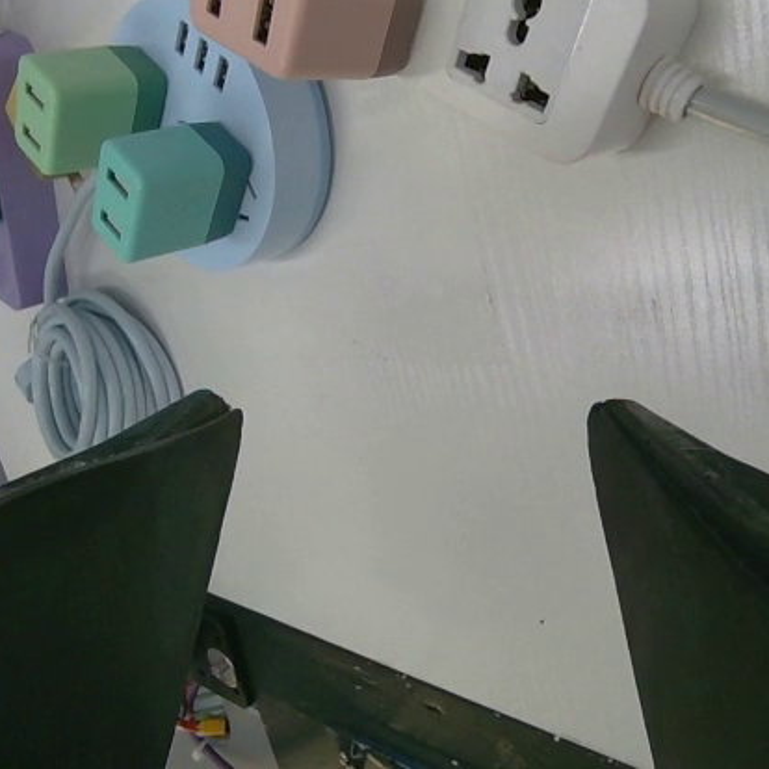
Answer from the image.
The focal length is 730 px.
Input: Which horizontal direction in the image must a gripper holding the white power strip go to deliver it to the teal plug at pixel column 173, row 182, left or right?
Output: Left
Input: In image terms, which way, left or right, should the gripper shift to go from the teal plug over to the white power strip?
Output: Right
